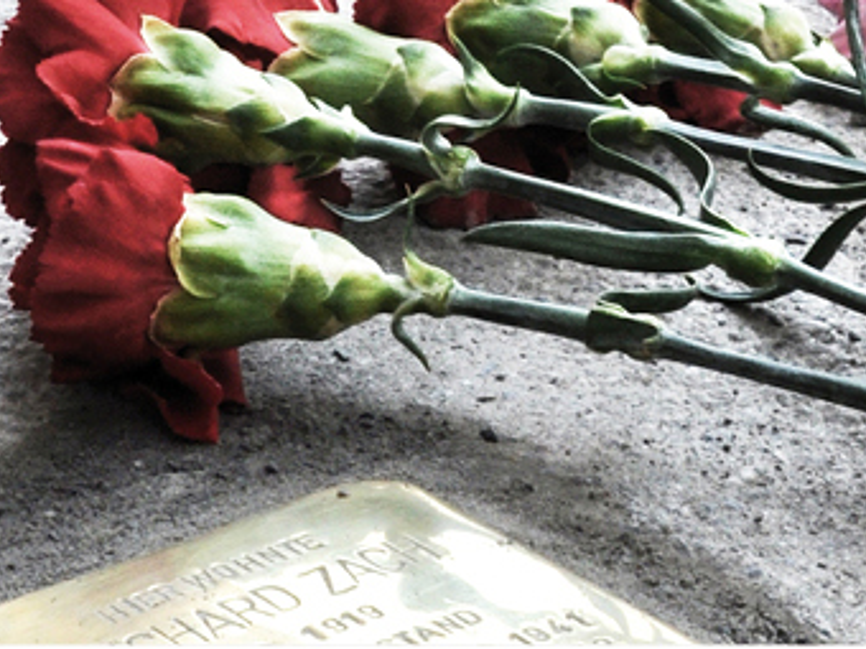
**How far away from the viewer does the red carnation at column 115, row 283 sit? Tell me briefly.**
Roughly 54.2 centimeters.

